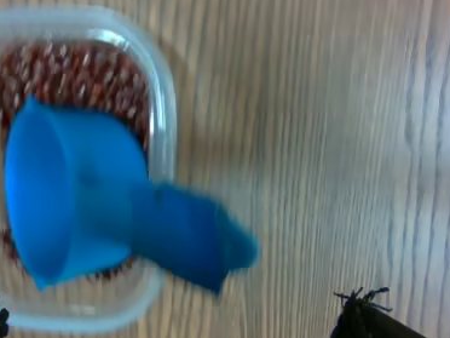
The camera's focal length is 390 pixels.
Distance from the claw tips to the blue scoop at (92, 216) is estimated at 75 millimetres.
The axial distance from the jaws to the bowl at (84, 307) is 90 millimetres.
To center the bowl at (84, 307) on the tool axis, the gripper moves 46 millimetres to the left and 82 millimetres down.
